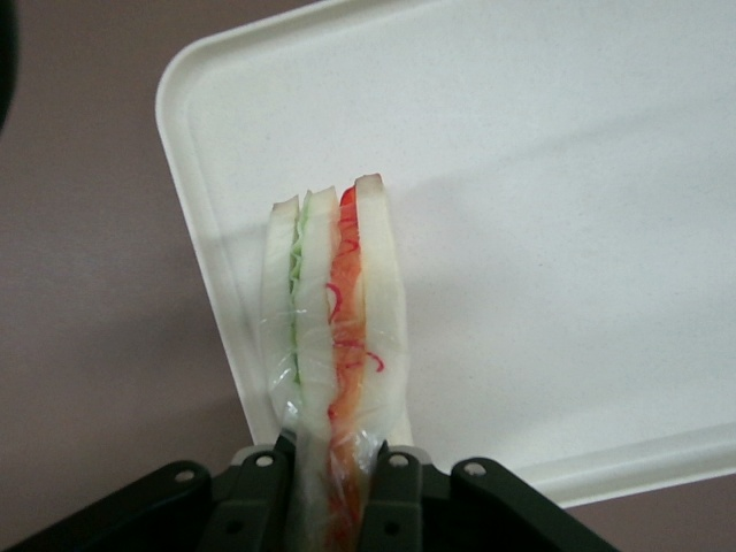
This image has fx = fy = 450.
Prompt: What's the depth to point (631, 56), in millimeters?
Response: About 209 mm

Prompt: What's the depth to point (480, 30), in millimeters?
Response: About 210 mm

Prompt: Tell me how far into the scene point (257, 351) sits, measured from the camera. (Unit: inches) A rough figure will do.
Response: About 9 in

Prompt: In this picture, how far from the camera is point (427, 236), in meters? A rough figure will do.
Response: About 0.22 m

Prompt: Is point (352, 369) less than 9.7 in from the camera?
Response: Yes

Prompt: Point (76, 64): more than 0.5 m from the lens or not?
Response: No

